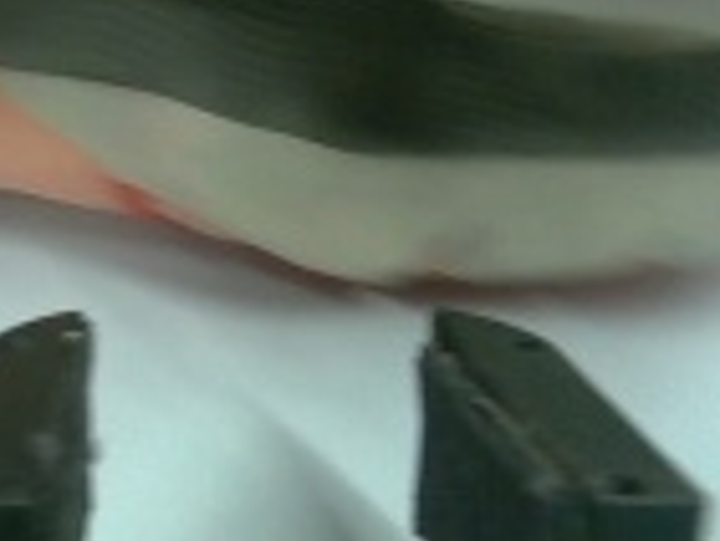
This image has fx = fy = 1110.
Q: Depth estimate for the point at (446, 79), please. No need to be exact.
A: It's roughly 0.14 meters from the lens.
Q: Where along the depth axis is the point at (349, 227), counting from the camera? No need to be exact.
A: Somewhere near 0.14 meters.
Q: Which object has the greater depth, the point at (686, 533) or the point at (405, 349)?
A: The point at (405, 349), by depth.
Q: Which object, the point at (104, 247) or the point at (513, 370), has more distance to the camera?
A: The point at (104, 247).
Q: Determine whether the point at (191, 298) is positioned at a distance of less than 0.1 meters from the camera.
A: No
